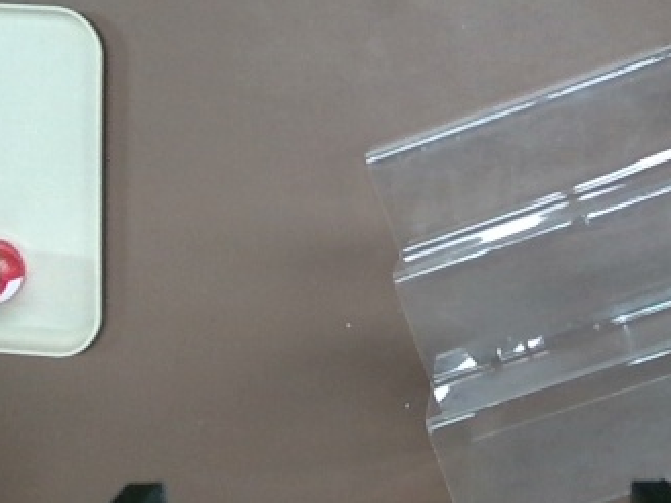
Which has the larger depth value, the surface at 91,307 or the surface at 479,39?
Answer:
surface at 91,307
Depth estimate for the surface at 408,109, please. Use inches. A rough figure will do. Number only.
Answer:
23
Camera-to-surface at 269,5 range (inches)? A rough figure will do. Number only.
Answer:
23
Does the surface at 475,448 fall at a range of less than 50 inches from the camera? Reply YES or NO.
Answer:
YES
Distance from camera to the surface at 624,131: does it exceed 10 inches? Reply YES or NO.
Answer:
YES
